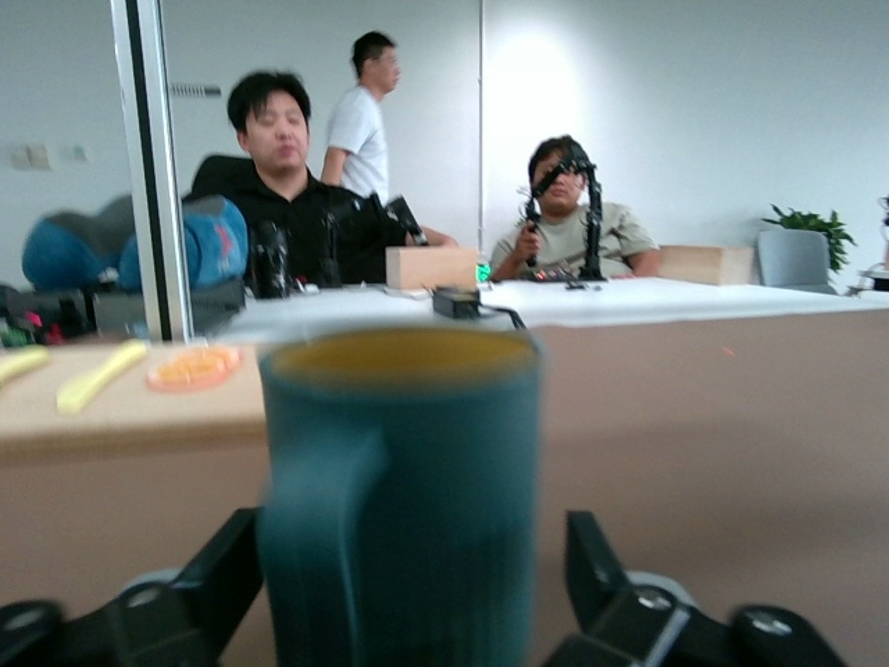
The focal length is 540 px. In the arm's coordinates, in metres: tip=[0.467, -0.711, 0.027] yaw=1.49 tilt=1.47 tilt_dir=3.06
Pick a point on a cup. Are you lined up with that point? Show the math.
Cup: at (396, 528)
Where the gripper would land if lowered straight down: (416, 641)
Offset right in the image ≈ -0.002 m
Offset up in the image ≈ -0.040 m, ignoring height (the point only appears above the landing spot because of the viewpoint)
Image right, in the arm's axes = (cos(yaw), sin(yaw)) = (cos(1.49), sin(1.49)) = (0.081, 0.997)
Image up, in the arm's axes = (-sin(yaw), cos(yaw)) = (-0.997, 0.081)
Move = offset right × image right + offset up × image up = -0.002 × (0.081, 0.997) + (-0.040) × (-0.997, 0.081) = (0.040, -0.005) m
Goal = tip + move = (0.467, -0.711) + (0.040, -0.005) = (0.507, -0.716) m
Length of the move = √(0.040² + (-0.005)²) = 0.040 m
Lined up (within 0.02 m)? 0.040 ≥ 0.02, so no
